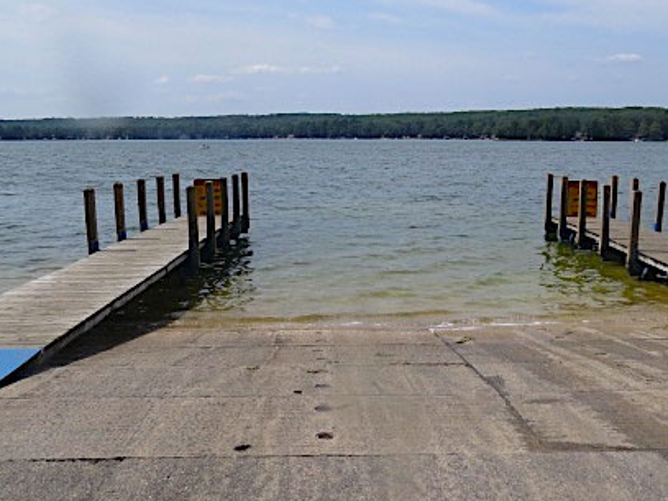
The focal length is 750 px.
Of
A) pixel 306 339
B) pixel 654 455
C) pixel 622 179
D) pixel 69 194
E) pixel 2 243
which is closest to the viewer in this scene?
pixel 654 455

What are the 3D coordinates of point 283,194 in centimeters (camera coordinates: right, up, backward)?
(-277, 306, -4129)

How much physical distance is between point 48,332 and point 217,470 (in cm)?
462

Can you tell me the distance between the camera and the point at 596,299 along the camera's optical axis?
47.0 feet

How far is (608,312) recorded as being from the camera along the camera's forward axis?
13.1 m

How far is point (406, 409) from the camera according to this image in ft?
20.4

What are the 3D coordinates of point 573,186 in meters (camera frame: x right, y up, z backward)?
(7.05, 1.88, -21.76)

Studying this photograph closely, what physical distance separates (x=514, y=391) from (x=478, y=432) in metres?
1.25

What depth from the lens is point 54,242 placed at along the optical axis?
2297 cm

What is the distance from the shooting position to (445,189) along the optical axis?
44.6 metres

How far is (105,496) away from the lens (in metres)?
4.60

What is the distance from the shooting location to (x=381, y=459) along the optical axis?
5.12 metres

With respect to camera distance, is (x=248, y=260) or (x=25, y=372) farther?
(x=248, y=260)

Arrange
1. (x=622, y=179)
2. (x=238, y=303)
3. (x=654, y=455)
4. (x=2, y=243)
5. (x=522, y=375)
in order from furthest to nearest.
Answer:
(x=622, y=179), (x=2, y=243), (x=238, y=303), (x=522, y=375), (x=654, y=455)

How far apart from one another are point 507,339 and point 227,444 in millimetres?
5016

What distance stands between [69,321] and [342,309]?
5.42m

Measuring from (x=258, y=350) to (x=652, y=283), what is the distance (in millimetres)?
10301

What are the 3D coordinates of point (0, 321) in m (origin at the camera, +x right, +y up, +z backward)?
(-4.03, -0.85, -9.31)

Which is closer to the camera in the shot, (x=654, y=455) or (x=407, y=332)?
(x=654, y=455)

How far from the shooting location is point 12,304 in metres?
10.3

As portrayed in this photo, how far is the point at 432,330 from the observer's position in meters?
10.2

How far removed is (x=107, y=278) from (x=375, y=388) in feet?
22.8

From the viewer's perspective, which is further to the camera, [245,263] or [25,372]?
[245,263]
